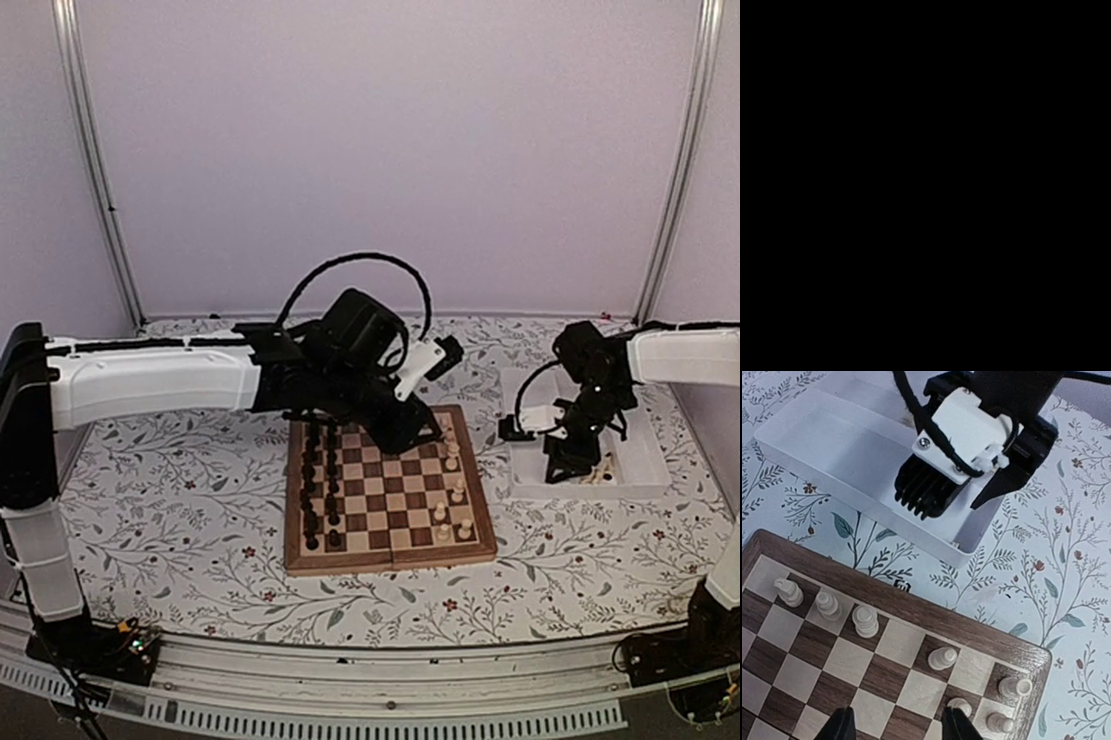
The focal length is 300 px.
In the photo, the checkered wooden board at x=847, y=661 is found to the left of the gripper.
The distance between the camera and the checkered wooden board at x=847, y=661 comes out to 8.7 inches.
